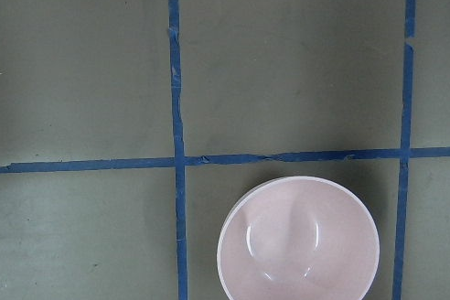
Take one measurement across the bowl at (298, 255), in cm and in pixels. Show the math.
Physical span ~ 15.2 cm
Edge pixels: (217, 254), (379, 254)
Span in pixels = 379 - 217 = 162 px
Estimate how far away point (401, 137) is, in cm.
44.2
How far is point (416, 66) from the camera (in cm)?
43.1
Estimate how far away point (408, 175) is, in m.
0.45
